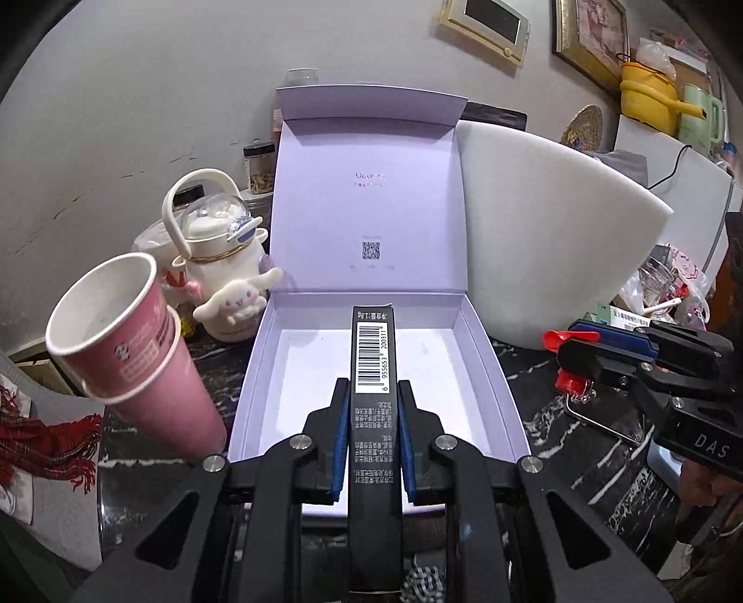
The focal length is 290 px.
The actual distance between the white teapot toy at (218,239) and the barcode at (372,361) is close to 20.4 centimetres.
